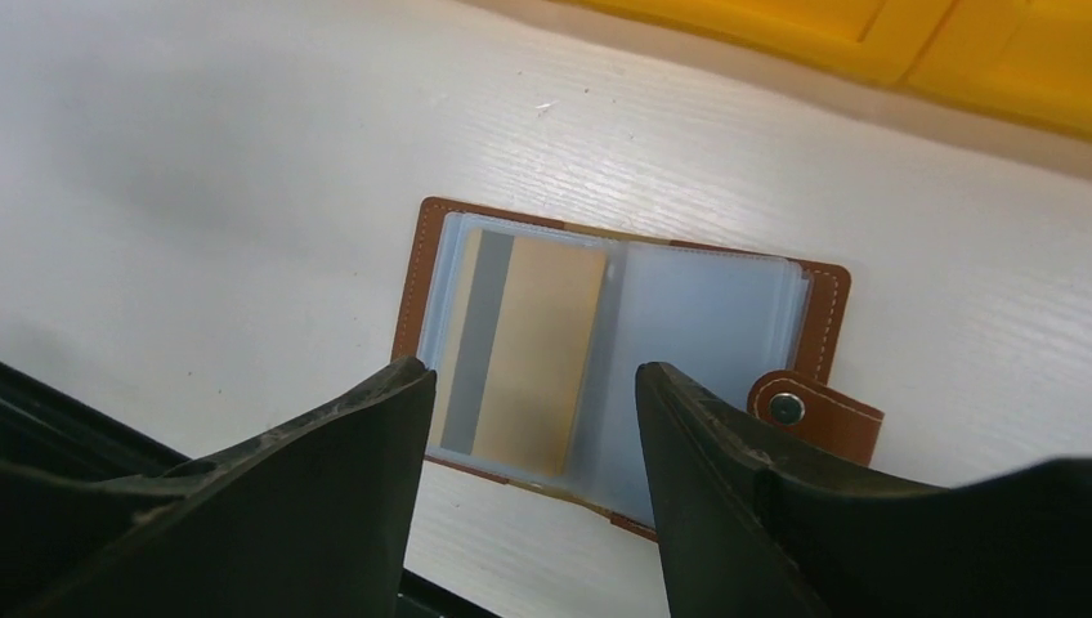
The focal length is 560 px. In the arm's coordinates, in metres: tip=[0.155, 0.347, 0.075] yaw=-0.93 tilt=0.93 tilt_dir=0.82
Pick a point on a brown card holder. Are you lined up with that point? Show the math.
Brown card holder: pixel (836, 424)
Where the gripper would land if lowered vertically: (572, 360)
Error right in the picture ≈ 0.087 m
Error up in the picture ≈ -0.019 m
Picture right, in the arm's axes = (cos(yaw), sin(yaw)) = (cos(-0.93), sin(-0.93)) = (0.598, -0.802)
Picture up, in the arm's axes = (-sin(yaw), cos(yaw)) = (0.802, 0.598)
Move = error right × picture right + error up × picture up = 0.087 × (0.598, -0.802) + (-0.019) × (0.802, 0.598) = (0.037, -0.081) m
Target = tip + move = (0.155, 0.347) + (0.037, -0.081) = (0.192, 0.266) m
Length of the move = √(0.037² + (-0.081)²) = 0.089 m
Lined up (within 0.02 m)? 0.089 ≥ 0.02, so no
